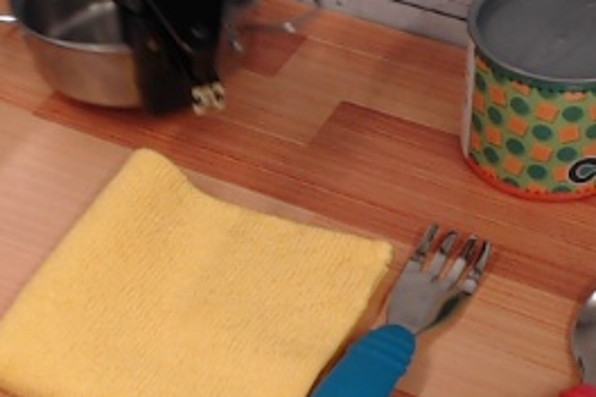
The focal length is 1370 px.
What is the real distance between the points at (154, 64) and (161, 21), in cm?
1.7
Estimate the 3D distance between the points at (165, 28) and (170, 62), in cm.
1.6
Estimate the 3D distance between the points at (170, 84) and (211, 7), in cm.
5.5
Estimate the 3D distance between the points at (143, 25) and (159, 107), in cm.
3.9
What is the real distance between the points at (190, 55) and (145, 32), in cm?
1.8
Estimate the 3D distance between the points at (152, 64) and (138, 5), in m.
0.031
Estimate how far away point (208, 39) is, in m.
0.447
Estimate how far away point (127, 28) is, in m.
0.506
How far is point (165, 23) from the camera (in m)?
0.472
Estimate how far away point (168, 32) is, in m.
0.475
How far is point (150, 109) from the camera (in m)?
0.506
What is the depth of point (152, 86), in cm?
49.2
